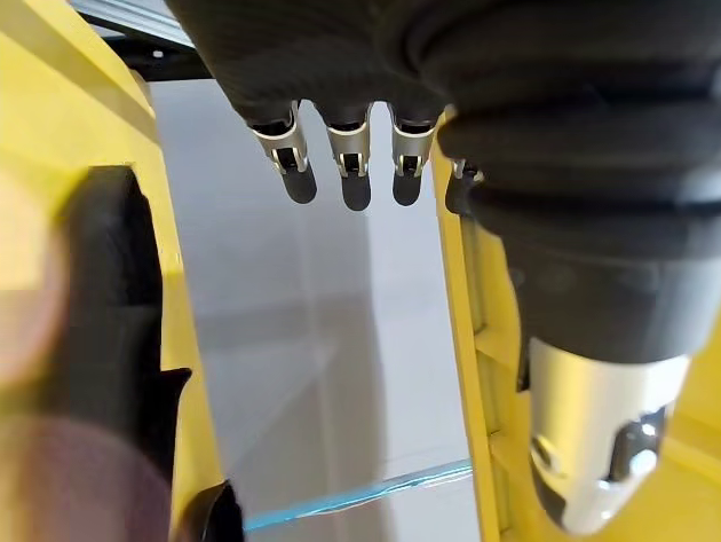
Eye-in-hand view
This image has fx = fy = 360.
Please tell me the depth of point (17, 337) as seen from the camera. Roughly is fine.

5 in.

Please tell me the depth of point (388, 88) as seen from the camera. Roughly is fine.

3 in.

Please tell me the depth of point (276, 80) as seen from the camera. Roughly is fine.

3 in.

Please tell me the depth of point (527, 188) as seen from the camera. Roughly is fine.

2 in.

